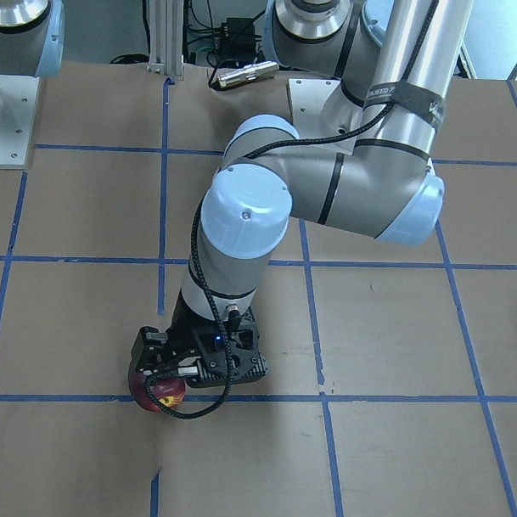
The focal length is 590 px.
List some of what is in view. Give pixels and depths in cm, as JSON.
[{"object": "dark red apple", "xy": [167, 392], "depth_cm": 79.5}, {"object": "aluminium frame post", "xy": [165, 16], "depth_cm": 108.8}, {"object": "silver connector plug", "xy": [250, 71], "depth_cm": 118.3}]
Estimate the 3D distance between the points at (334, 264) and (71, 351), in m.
0.448
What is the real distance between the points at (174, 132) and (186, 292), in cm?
60.1
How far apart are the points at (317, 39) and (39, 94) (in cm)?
54.2
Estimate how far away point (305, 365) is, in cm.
89.1
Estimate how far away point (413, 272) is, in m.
0.984
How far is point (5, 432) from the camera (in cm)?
82.0
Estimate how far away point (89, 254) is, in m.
0.973
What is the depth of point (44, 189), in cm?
103.3
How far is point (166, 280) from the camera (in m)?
0.950
